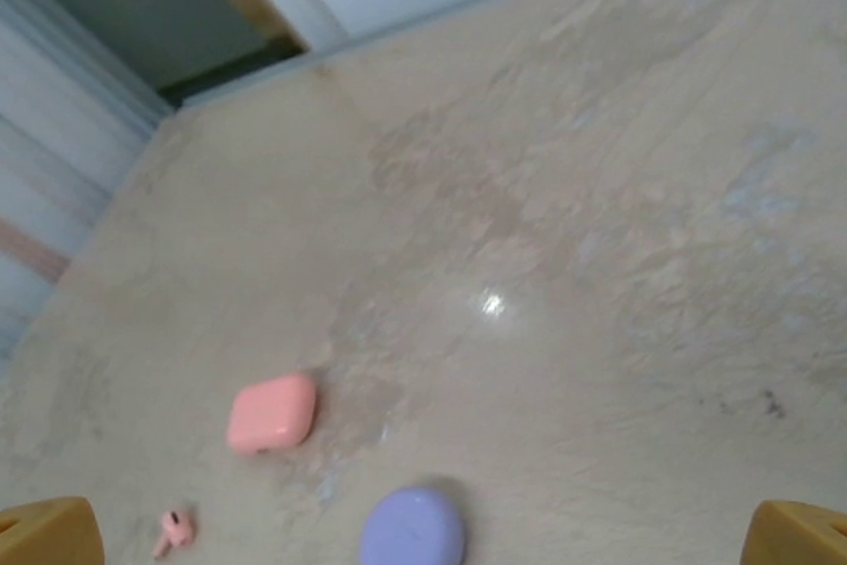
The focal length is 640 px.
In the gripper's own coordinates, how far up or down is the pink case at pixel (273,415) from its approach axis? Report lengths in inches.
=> Go 6.0 inches down.
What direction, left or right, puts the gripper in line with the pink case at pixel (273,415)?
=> My answer: left.
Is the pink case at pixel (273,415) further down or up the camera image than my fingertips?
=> In the camera image, the pink case at pixel (273,415) appears further up.
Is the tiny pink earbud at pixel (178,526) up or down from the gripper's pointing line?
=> You'd move down.
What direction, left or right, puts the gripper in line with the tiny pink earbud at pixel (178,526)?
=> My answer: left.
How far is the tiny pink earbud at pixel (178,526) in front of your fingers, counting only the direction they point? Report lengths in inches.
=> Approximately 8.0 inches.
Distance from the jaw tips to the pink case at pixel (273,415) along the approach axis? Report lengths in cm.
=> Roughly 22.7 centimetres ahead of the tips.
